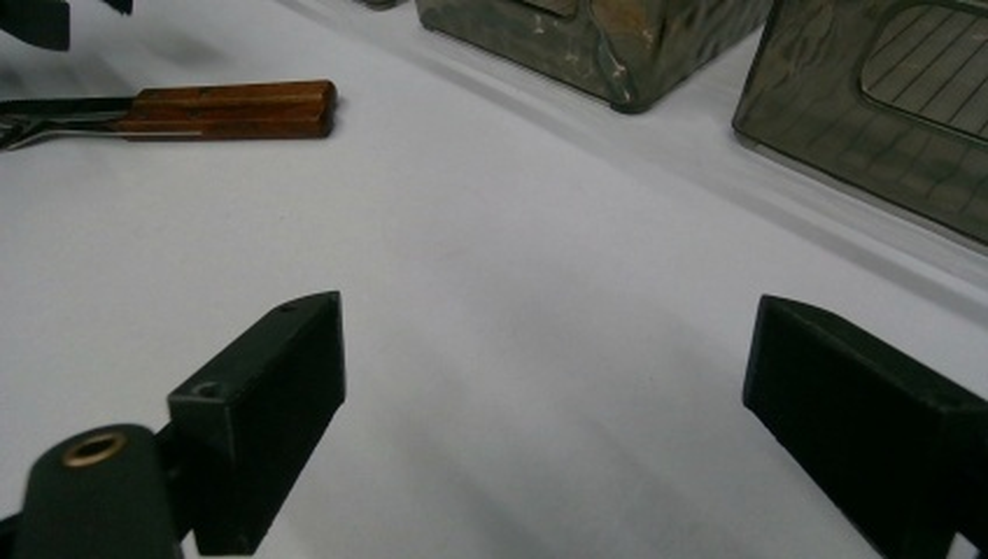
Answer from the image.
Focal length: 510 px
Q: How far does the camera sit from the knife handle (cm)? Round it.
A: 22
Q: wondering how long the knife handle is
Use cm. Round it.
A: 10
